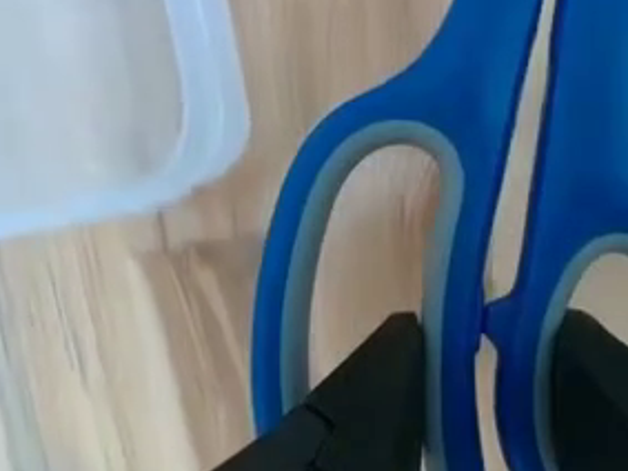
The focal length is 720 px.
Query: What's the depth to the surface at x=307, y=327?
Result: 0.102 m
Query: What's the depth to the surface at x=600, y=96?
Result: 0.093 m
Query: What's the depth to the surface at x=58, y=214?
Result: 0.182 m
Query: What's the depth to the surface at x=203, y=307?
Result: 0.176 m
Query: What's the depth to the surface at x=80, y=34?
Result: 0.175 m
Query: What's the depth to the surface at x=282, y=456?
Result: 0.065 m
